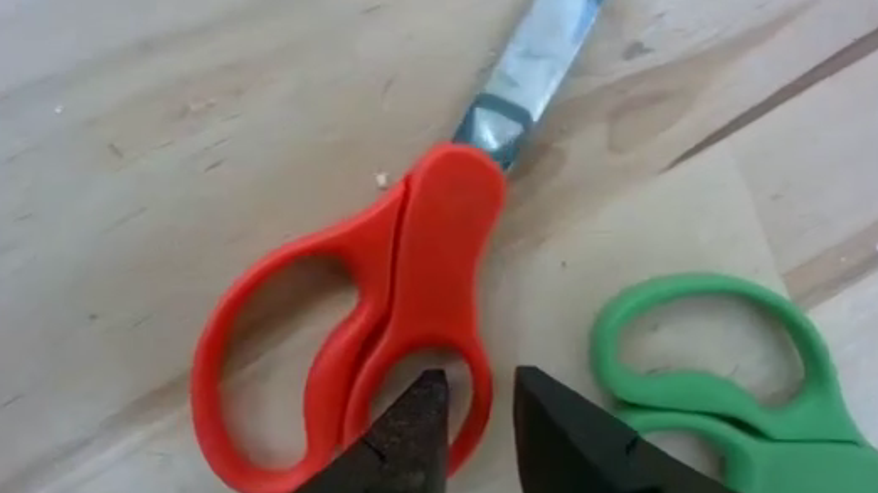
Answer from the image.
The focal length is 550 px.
[request] Which is closest to the gripper fingers — the red scissors @ (409, 246) or the green scissors @ (801, 458)? Return JSON.
[reply] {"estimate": "red scissors"}
